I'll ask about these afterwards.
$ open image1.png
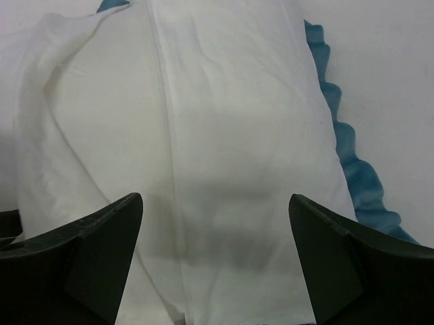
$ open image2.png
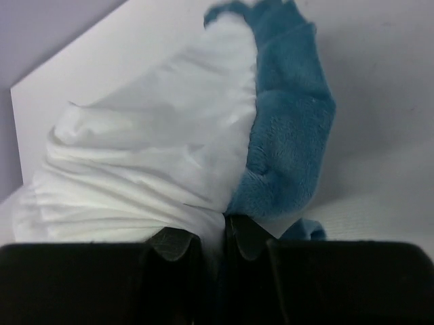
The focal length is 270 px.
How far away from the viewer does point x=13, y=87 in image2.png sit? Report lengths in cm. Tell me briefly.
79.0 cm from the camera.
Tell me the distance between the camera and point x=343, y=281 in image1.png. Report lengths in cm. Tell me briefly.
Roughly 8.3 cm.
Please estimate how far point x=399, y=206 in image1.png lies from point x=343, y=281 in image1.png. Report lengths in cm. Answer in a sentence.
It's about 29.6 cm.
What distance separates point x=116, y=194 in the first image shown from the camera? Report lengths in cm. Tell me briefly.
22.3 cm or so.
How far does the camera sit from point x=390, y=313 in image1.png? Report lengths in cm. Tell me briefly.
6.4 cm or so.
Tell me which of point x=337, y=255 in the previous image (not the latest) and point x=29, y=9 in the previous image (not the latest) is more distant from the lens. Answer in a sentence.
It's point x=29, y=9 in the previous image (not the latest).
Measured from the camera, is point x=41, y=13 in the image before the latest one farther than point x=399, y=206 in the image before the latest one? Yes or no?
Yes
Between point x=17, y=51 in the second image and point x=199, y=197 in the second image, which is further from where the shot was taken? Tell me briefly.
Point x=17, y=51 in the second image.
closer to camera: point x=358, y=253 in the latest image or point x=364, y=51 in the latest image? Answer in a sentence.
Point x=358, y=253 in the latest image is closer.
